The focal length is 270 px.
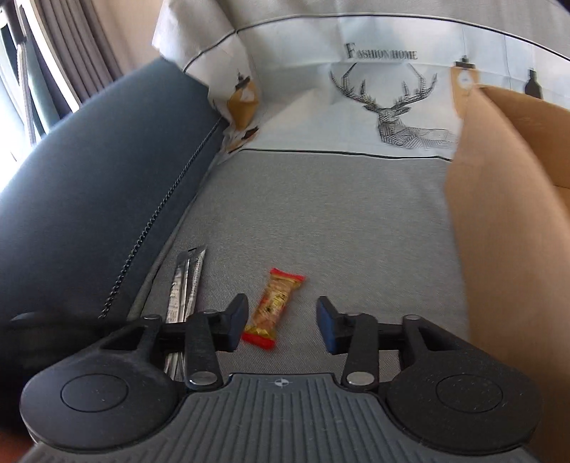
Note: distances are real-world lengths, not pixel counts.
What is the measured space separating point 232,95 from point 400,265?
341mm

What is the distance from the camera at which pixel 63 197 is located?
6.50 inches

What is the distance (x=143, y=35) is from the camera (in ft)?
1.742

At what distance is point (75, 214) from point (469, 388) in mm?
259

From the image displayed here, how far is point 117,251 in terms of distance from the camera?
0.220 meters

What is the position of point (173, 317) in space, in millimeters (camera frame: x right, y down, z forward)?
(-100, 71, 221)

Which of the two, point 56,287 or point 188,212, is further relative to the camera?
point 188,212

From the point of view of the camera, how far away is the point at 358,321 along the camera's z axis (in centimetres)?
9.0

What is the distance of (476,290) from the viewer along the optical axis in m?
0.164

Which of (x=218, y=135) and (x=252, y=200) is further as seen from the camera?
(x=218, y=135)

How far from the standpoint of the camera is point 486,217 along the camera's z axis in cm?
15.5

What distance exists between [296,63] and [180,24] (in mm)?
210

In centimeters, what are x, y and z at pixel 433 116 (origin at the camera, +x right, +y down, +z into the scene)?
(24.6, -19.9, 35.0)

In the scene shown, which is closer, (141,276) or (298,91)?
(141,276)

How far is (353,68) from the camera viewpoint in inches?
14.53

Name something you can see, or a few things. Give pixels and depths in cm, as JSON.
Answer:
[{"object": "red bar", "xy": [273, 307], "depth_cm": 20.5}]

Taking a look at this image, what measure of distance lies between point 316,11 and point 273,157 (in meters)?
0.277

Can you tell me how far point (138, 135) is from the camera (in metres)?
0.242
